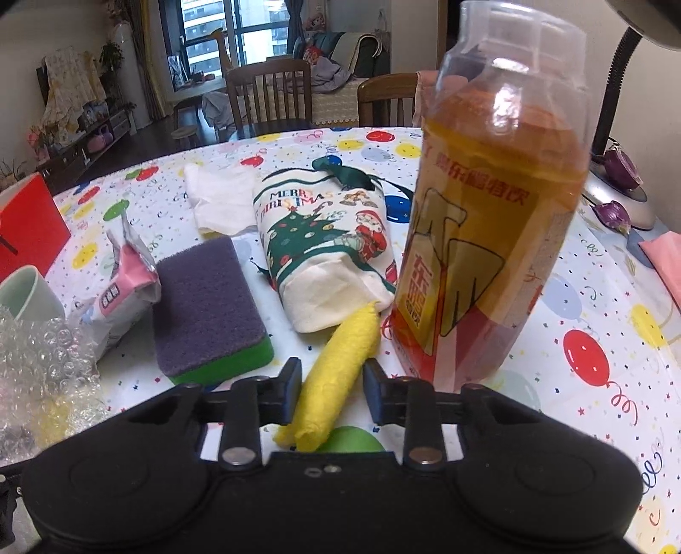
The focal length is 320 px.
Prompt: How far is the white cloth @ <221, 200> from me, looking through this camera?
(A) 12.4 inches
(B) 2.6 inches
(C) 4.4 inches
(D) 7.4 inches
Response: (A)

Prompt: Could you estimate how far the tall orange drink bottle @ <489, 212> is from the camera?
(A) 0.7 inches
(B) 2.1 inches
(C) 3.5 inches
(D) 1.2 inches
Response: (C)

Prompt: What's the camera depth reading for the purple-and-green sponge @ <204, 298>?
(A) 3.6 inches
(B) 1.7 inches
(C) 7.6 inches
(D) 0.8 inches
Response: (C)

Prompt: Could you check which is nearer to the camera, the rolled yellow cloth @ <340, 358> or the point at <84, 180>?
(A) the point at <84, 180>
(B) the rolled yellow cloth @ <340, 358>
Response: (B)

